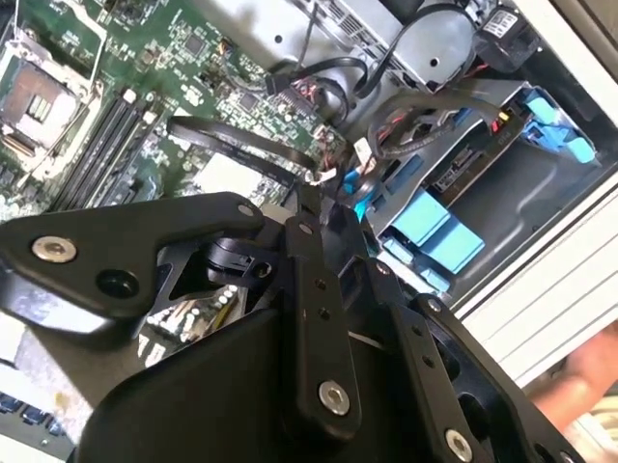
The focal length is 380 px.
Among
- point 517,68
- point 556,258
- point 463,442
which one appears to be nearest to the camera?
point 463,442

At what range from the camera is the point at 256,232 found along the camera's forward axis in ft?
0.349

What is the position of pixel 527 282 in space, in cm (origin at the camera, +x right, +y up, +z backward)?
(24.2, -5.7, -41.8)

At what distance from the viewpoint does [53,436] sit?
28.9 centimetres

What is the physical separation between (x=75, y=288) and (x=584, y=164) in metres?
0.259

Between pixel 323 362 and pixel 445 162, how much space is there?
0.579 ft

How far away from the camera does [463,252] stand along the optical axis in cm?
22.5

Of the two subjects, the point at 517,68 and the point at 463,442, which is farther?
the point at 517,68

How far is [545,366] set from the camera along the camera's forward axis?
1.538ft

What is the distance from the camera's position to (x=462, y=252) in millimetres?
226

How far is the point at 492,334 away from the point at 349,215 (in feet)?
1.257

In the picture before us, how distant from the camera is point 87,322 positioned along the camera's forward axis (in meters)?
0.062

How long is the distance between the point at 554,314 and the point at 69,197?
1.715ft

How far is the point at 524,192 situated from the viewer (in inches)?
9.81

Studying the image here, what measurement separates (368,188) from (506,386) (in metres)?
0.164

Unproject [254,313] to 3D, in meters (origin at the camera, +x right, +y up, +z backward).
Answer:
(-0.012, -0.018, -0.085)

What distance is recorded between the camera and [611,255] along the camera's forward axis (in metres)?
0.405

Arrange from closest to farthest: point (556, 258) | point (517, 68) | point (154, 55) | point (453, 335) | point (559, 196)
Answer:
point (453, 335) < point (517, 68) < point (559, 196) < point (154, 55) < point (556, 258)

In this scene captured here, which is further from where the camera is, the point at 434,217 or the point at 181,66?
the point at 181,66

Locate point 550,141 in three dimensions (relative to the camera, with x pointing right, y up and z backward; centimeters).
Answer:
(14.4, 5.3, -22.5)

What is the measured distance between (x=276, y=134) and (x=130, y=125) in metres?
0.119

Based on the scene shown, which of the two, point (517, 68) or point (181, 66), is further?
point (181, 66)

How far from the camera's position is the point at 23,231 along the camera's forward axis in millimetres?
66
